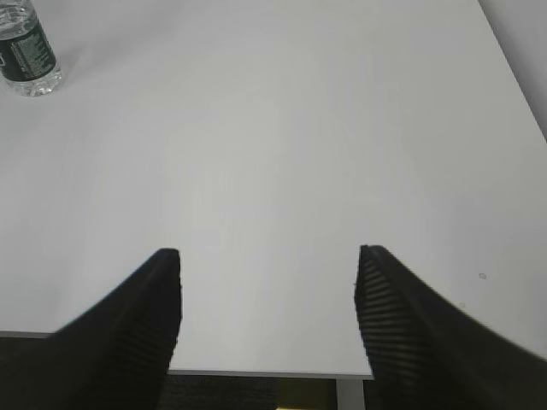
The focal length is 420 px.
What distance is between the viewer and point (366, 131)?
0.417 m

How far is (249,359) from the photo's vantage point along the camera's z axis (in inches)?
11.53

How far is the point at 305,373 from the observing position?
0.289m

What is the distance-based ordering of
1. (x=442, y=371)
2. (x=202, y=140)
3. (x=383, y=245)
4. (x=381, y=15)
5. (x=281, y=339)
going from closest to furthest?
(x=442, y=371) < (x=281, y=339) < (x=383, y=245) < (x=202, y=140) < (x=381, y=15)

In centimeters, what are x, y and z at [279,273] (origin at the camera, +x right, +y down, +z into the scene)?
(0.3, 6.6, 33.0)

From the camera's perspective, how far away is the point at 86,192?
0.368 m

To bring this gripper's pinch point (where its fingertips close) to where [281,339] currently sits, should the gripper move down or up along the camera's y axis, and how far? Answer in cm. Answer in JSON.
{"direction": "down", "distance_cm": 8.2}

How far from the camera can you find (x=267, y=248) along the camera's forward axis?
13.48 inches

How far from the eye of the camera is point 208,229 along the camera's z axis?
350 millimetres

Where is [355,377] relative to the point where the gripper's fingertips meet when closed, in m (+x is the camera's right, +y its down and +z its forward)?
(0.056, 0.103, 0.168)

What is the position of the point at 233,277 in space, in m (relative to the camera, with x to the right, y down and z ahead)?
(-0.033, 0.068, 0.327)

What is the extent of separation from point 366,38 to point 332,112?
0.128 meters

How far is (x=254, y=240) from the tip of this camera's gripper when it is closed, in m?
0.226

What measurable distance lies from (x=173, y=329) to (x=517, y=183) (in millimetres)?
372

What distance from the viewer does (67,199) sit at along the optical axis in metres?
0.362

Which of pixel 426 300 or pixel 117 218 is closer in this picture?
pixel 426 300

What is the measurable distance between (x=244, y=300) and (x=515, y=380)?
0.268m

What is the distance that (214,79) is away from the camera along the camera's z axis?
45.3 centimetres

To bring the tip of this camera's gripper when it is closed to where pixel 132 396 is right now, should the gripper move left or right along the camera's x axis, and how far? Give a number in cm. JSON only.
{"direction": "left", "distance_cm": 2.6}

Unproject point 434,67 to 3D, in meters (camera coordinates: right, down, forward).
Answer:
(0.178, -0.136, 0.473)

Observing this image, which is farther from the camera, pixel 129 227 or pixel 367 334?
pixel 129 227

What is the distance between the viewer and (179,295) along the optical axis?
115 mm

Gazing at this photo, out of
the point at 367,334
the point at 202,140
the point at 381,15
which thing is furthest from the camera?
the point at 381,15

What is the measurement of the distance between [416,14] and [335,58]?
0.135m

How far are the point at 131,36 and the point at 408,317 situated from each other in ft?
1.596

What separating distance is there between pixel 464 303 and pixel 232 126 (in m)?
0.256

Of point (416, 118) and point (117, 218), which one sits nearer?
point (117, 218)
